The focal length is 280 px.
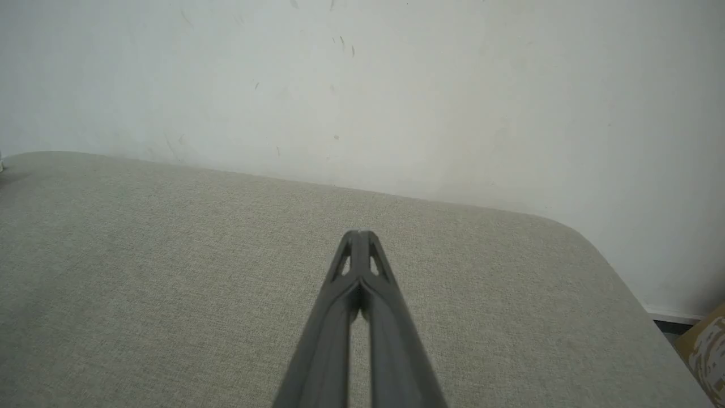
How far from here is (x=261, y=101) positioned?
0.534 m

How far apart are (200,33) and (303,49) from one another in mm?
191

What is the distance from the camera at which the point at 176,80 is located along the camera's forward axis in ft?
1.775

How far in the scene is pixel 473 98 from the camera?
1.524 feet

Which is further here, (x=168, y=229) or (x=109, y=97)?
(x=109, y=97)

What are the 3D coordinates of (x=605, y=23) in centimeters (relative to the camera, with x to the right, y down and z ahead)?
(34.9, -25.4, 37.6)

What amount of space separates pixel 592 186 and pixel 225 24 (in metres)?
0.717

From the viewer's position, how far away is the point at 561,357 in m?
0.239

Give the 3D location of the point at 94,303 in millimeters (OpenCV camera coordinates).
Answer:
(-234, 89, 240)

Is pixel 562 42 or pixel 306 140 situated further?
pixel 306 140

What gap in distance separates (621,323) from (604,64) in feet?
1.207

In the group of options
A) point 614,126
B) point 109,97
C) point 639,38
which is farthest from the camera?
point 109,97

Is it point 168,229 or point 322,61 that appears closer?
point 168,229

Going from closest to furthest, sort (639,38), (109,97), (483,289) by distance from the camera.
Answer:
1. (483,289)
2. (639,38)
3. (109,97)

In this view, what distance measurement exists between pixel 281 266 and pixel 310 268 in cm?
3.0

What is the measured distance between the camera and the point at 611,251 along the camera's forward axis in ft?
1.900

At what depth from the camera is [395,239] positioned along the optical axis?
1.135 ft

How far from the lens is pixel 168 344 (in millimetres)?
218

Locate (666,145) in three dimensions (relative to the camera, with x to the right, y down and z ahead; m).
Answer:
(0.523, -0.097, 0.448)

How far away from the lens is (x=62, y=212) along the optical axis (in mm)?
341

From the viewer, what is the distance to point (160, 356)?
0.211 meters

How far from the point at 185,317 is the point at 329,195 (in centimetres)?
24.7

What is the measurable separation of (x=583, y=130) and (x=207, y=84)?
68.3 centimetres
